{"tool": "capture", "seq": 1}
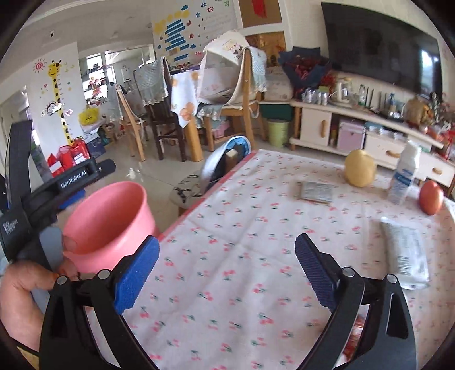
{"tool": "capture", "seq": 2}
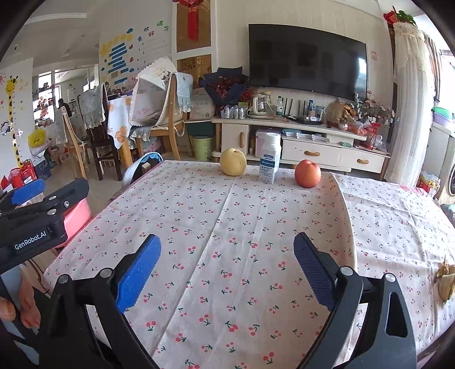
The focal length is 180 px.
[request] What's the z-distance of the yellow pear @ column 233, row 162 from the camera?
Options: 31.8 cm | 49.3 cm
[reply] 49.3 cm
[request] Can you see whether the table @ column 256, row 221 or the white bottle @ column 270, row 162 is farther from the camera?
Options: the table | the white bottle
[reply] the white bottle
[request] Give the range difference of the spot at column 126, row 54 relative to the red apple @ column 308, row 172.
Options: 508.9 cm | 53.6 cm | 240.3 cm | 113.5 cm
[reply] 113.5 cm
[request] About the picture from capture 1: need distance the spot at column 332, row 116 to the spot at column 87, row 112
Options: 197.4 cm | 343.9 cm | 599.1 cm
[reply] 343.9 cm
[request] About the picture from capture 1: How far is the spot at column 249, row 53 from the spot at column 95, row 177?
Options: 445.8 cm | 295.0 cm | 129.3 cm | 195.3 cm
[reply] 129.3 cm
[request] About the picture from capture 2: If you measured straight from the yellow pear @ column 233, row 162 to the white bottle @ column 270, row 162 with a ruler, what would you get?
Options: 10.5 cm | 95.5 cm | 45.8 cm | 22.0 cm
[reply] 10.5 cm
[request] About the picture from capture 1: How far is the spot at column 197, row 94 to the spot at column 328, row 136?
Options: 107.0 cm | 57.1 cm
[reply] 107.0 cm
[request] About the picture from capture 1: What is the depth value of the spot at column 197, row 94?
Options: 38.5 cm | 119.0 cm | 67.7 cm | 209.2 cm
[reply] 119.0 cm
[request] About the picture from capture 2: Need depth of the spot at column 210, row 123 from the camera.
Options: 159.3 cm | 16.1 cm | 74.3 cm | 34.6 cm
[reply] 159.3 cm
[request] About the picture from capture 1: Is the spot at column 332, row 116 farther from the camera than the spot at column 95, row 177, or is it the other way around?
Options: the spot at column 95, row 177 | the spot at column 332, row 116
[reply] the spot at column 332, row 116
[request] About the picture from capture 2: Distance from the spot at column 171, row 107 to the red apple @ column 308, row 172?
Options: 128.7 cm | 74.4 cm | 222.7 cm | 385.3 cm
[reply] 128.7 cm
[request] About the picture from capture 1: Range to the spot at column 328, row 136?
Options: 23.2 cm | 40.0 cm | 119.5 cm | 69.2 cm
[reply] 119.5 cm
